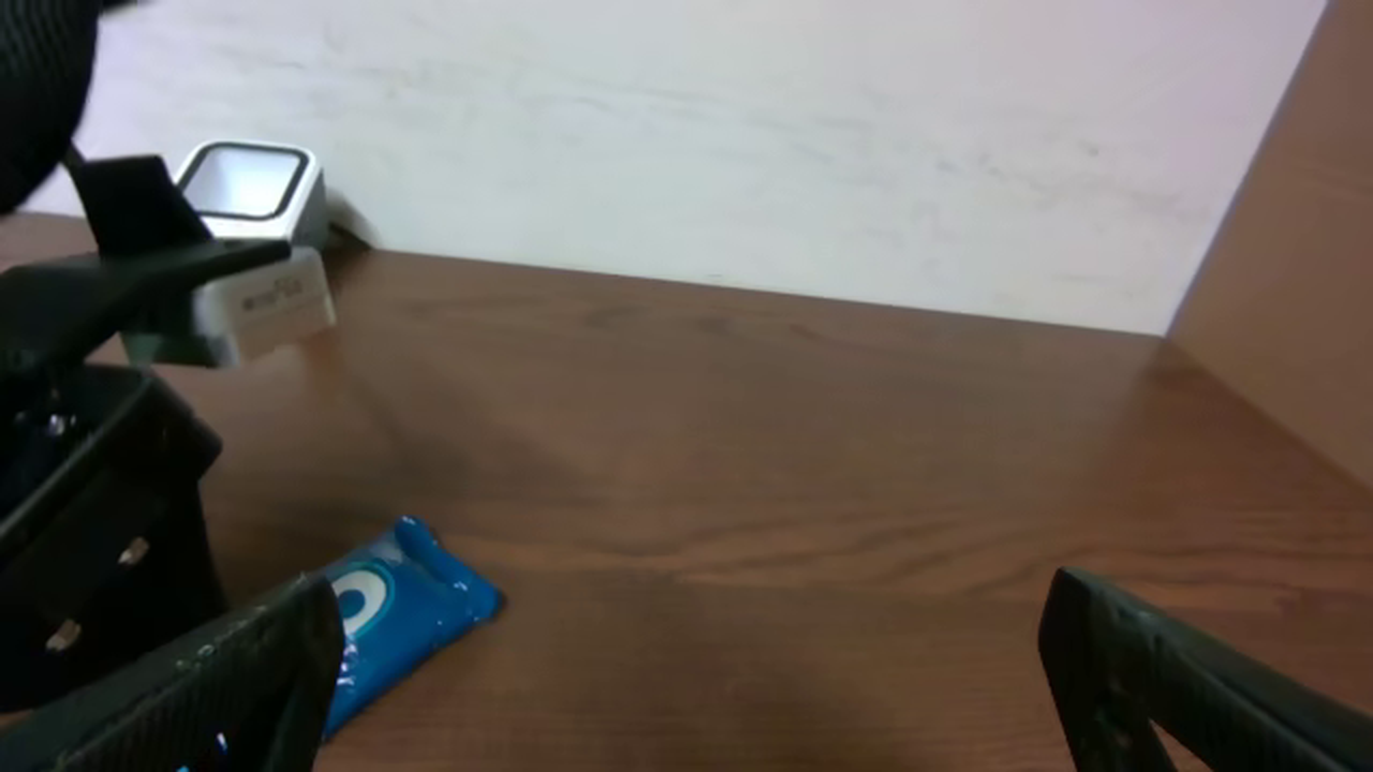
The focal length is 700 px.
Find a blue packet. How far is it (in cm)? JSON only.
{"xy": [417, 599], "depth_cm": 26.6}
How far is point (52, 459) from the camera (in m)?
0.13
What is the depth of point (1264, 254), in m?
0.56
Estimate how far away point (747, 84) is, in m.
0.54
